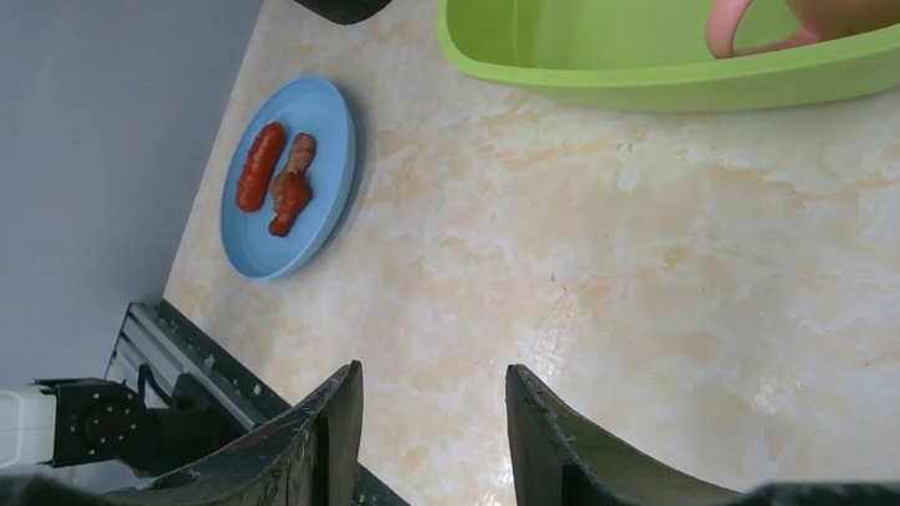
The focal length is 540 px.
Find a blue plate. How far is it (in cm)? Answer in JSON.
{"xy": [303, 106], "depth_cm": 52.3}
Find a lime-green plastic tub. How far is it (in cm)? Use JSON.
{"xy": [596, 52], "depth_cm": 33.8}
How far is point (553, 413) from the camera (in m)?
0.105
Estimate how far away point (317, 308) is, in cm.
47.1
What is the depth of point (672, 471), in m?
0.080
